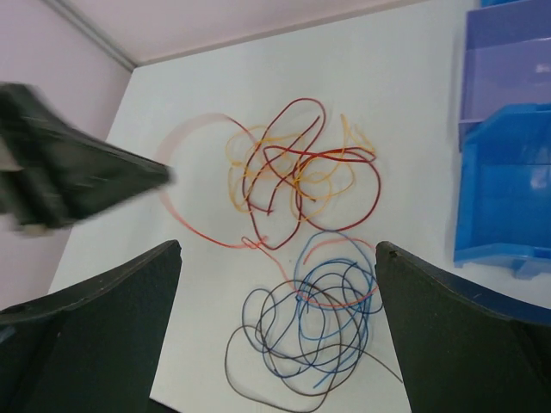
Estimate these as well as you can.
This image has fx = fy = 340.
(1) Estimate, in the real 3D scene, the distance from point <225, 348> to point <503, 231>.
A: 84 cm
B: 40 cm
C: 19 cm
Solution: B
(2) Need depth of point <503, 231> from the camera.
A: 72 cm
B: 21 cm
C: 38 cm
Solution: C
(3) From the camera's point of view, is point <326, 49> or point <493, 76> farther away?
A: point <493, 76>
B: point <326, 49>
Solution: B
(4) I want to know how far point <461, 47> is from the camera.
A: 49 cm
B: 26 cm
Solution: A
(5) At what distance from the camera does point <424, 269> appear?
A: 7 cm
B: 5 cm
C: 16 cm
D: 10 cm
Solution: D
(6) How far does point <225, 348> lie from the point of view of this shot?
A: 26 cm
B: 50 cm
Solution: B
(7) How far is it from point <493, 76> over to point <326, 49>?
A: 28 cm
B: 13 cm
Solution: A
